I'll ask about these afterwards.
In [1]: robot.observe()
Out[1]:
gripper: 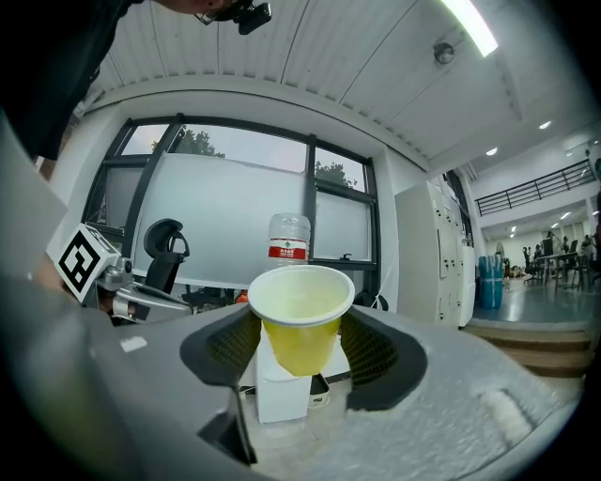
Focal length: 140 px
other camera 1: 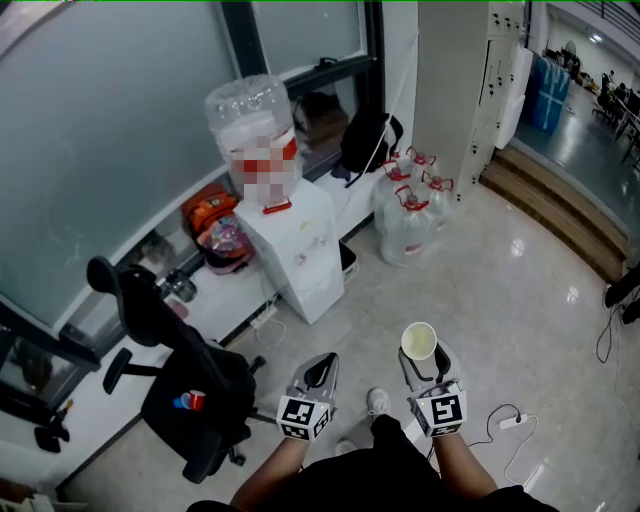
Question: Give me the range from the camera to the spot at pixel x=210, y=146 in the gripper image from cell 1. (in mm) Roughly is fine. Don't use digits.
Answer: One thousand one hundred ninety-six millimetres

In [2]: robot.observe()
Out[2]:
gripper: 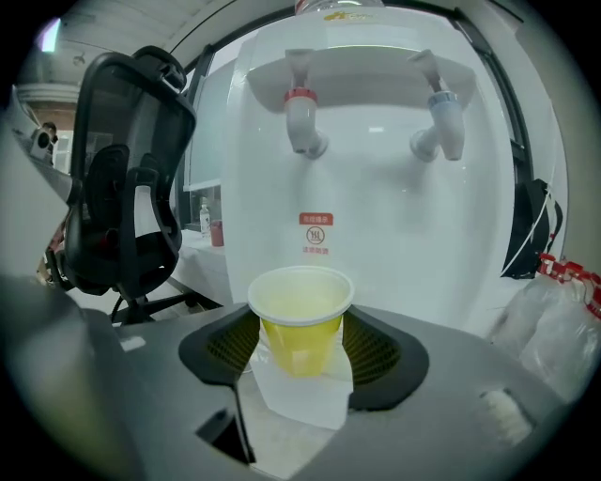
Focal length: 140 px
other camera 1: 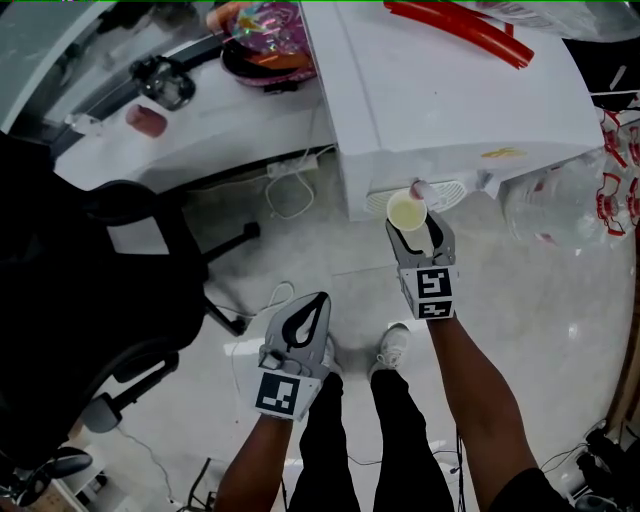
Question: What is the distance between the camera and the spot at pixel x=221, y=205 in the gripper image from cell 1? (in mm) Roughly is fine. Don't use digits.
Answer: One thousand one hundred fifty-three millimetres

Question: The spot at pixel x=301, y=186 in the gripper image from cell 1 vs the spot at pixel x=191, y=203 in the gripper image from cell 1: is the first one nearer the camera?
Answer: No

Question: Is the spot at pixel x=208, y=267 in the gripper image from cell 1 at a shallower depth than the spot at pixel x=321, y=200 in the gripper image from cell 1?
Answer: Yes

